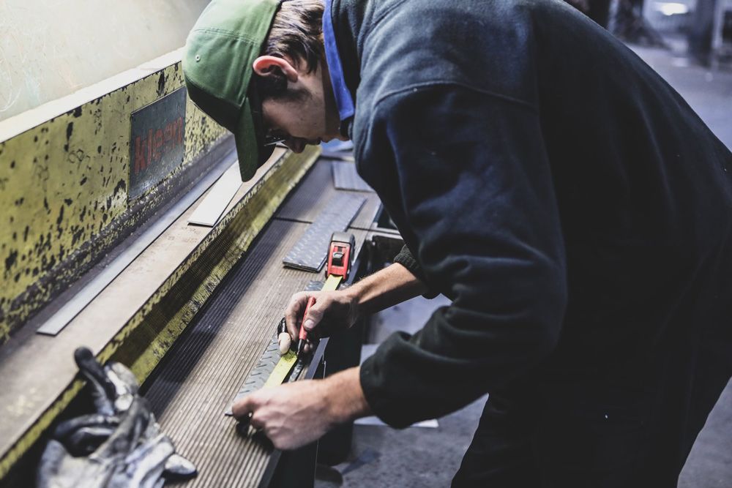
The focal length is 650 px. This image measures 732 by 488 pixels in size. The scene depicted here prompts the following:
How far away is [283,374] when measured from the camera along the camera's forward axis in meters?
1.27

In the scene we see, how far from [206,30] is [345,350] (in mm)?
1114

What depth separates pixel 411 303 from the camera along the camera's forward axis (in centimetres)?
328

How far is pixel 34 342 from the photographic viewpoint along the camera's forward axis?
110 centimetres

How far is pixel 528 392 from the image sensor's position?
1.23 metres

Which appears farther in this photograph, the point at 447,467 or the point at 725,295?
the point at 447,467

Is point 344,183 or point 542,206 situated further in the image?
point 344,183

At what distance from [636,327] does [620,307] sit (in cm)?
5

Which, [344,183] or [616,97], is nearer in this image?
[616,97]

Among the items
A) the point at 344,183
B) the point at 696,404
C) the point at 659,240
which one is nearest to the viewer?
the point at 659,240

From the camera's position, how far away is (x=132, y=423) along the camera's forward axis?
1012 millimetres

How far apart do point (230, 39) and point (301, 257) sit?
2.54 feet

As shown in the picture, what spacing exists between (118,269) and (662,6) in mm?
10395

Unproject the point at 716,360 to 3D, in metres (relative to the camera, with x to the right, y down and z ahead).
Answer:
(0.64, 0.21, 1.20)

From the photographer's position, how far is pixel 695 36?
324 inches

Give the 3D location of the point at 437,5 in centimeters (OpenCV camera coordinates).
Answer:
(9, -32, 87)

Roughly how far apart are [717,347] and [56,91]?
53.0 inches

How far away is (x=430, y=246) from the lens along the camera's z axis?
0.86 metres

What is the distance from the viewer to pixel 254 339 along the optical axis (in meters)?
1.43

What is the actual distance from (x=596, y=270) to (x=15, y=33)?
3.72 feet

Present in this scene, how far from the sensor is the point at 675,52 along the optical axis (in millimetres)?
8336

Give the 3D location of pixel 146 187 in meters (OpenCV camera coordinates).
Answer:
(-0.51, -0.13, 1.51)

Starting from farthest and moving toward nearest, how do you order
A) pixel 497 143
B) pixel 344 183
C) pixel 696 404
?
pixel 344 183 → pixel 696 404 → pixel 497 143
